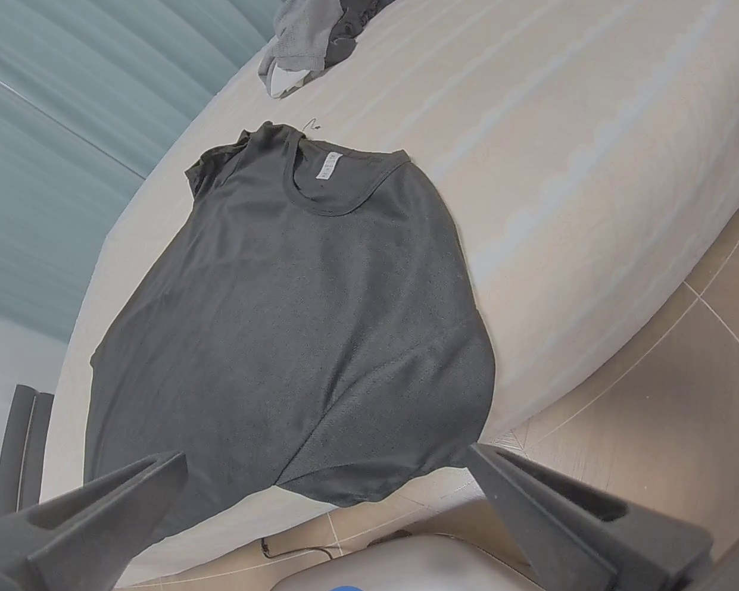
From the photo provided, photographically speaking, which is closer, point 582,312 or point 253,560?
point 582,312

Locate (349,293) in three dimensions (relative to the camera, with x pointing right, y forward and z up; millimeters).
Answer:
(-13, 205, 1)

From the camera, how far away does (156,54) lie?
3.425 ft

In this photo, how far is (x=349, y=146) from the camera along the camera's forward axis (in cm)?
29.2

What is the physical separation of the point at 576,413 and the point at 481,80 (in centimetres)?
49.3

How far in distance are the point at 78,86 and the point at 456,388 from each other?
199.3 centimetres

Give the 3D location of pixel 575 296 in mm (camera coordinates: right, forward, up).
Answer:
(123, 170, 0)

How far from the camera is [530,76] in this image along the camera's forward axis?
0.669ft

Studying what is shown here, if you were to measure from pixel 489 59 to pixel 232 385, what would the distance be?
36.7 cm

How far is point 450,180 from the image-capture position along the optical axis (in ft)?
0.673

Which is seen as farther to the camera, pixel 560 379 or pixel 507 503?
pixel 560 379

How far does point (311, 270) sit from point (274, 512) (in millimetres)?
223

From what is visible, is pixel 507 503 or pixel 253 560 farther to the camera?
pixel 253 560

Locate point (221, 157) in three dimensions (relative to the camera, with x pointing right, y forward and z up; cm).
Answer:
(-23.7, 44.3, 23.0)

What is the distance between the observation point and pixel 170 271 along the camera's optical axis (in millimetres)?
395

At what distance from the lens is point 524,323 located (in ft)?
0.562

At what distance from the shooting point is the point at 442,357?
0.167 meters

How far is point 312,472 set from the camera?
0.186m

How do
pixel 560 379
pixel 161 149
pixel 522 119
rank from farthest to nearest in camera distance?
1. pixel 161 149
2. pixel 560 379
3. pixel 522 119

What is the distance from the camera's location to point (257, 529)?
26.7 centimetres

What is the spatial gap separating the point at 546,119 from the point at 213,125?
88.5 centimetres

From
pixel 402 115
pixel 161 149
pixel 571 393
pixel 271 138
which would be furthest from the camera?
pixel 161 149

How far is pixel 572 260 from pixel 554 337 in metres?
0.049
